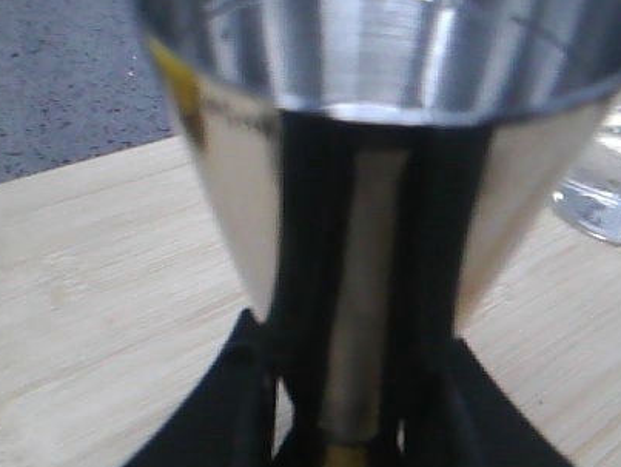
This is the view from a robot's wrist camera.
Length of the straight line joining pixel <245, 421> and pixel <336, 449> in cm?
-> 1.3 cm
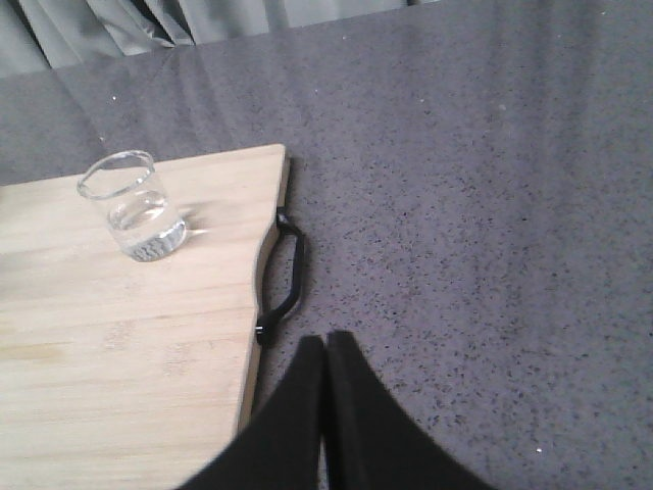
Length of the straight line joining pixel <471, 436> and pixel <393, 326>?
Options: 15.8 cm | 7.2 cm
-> 7.2 cm
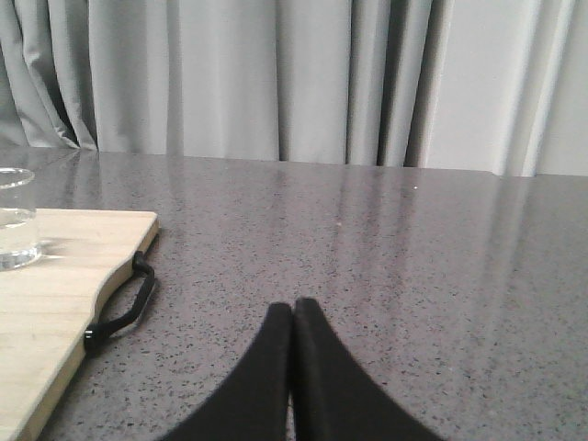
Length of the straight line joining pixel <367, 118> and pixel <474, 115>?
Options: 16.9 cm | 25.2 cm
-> 16.9 cm
